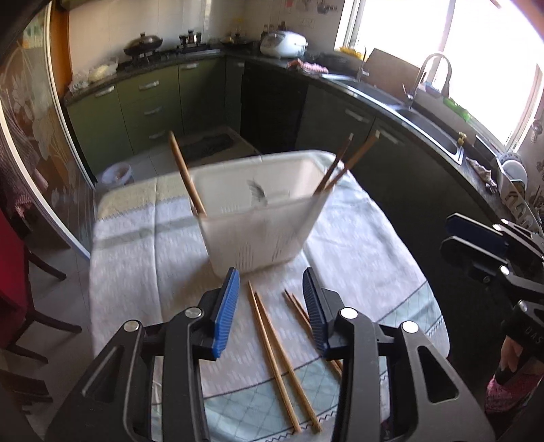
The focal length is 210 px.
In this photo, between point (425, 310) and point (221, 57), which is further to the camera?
point (221, 57)

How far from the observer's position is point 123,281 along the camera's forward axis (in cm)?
26.7

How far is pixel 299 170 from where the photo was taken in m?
0.24

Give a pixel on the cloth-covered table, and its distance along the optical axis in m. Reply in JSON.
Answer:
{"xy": [143, 265], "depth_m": 0.290}

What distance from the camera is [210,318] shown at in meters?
0.08

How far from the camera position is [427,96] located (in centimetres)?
80.1

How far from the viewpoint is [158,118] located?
131.1 centimetres

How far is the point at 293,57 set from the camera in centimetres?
113.0

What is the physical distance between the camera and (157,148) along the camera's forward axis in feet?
4.96

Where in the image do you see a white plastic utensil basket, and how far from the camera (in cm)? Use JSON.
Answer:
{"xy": [262, 218], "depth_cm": 19.8}

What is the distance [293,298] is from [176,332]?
0.25 m

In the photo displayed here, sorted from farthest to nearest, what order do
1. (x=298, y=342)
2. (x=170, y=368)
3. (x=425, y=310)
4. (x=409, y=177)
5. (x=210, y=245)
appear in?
(x=409, y=177) → (x=425, y=310) → (x=298, y=342) → (x=210, y=245) → (x=170, y=368)

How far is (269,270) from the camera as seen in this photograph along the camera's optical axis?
0.32 m

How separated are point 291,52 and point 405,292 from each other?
59.54 inches

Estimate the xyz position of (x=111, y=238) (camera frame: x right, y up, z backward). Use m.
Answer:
(-0.296, -0.029, -0.307)

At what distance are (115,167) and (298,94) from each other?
130.4cm

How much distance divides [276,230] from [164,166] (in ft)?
5.17

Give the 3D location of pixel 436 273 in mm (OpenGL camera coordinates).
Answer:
(774, -235, -729)

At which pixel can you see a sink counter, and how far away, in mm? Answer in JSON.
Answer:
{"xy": [425, 126], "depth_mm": 808}

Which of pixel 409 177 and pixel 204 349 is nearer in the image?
pixel 204 349
